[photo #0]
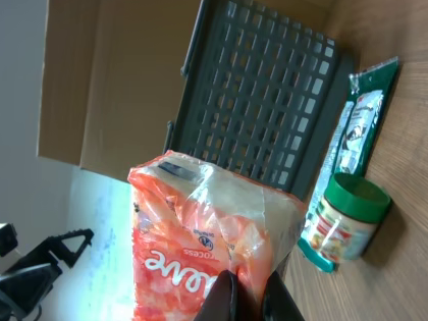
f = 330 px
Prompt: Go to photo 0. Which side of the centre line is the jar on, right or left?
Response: Right

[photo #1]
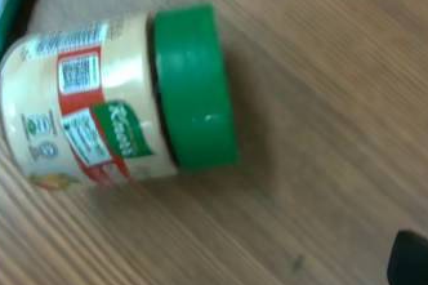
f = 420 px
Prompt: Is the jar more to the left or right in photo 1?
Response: Left

